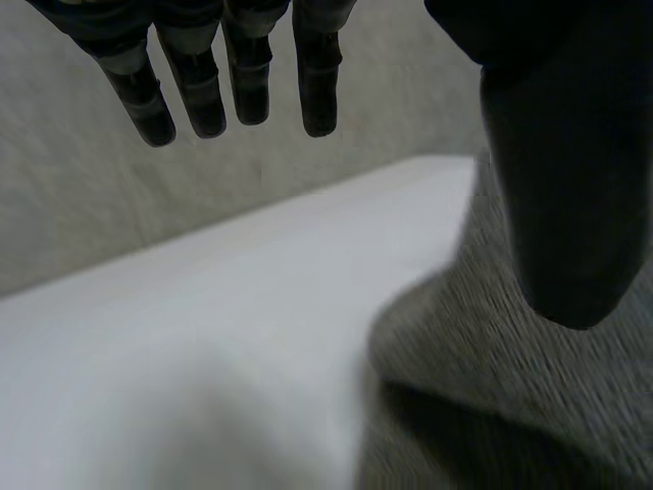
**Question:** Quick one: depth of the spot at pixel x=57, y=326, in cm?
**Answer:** 40.9

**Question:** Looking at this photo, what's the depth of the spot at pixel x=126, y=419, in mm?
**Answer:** 259

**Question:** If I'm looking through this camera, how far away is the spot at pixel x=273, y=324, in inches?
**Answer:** 13.3

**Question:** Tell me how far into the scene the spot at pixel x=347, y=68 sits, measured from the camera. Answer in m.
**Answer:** 0.790

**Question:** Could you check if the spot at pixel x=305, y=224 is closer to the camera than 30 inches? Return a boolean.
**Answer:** true

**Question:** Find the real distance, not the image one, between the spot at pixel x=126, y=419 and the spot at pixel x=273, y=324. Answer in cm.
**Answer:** 12.6

